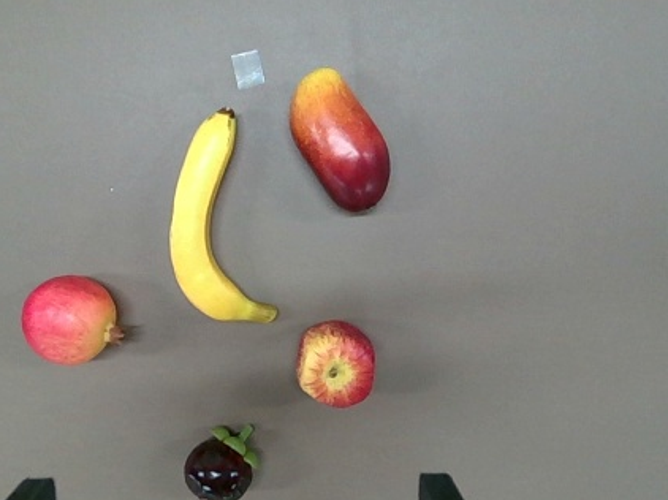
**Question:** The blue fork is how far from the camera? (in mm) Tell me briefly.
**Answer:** I don't see any blue fork in this image.

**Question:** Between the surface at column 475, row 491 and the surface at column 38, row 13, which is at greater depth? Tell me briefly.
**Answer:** The surface at column 475, row 491 is further.

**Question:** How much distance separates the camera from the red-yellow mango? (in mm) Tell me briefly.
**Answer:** It's roughly 488 millimetres from the lens.

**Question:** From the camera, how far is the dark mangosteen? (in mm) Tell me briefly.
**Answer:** That's 530 millimetres.

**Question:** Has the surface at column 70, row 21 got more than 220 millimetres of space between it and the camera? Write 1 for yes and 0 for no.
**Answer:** 1

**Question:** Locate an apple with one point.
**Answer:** column 337, row 364

